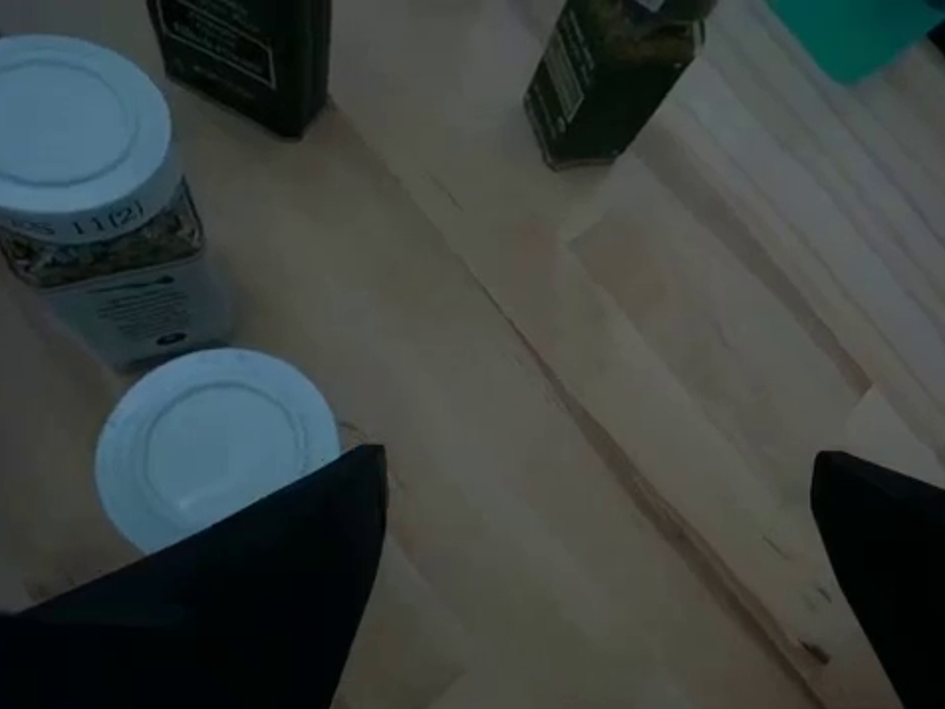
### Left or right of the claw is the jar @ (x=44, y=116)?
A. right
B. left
B

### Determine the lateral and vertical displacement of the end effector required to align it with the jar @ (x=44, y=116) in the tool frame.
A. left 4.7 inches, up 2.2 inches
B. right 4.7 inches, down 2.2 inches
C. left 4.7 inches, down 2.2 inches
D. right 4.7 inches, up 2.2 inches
A

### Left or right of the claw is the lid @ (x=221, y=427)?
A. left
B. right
A

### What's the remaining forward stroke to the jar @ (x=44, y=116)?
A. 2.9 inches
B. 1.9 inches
B

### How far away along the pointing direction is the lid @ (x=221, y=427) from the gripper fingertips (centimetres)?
2.1 centimetres

